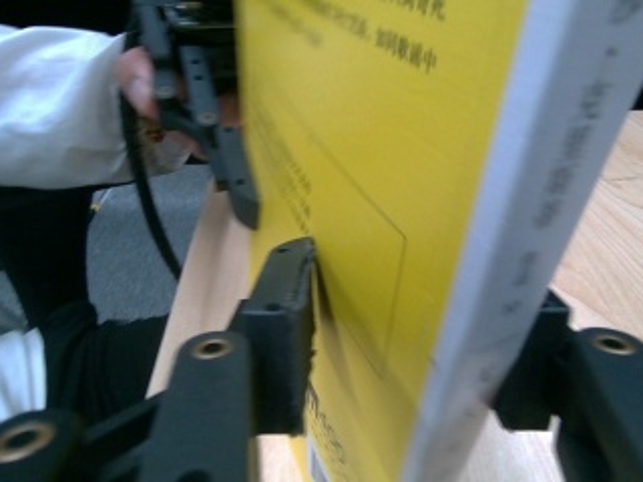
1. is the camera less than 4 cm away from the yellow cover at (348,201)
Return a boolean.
False
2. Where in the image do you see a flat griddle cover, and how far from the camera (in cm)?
This photo doesn't show any flat griddle cover.
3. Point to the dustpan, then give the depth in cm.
This photo doesn't show any dustpan.
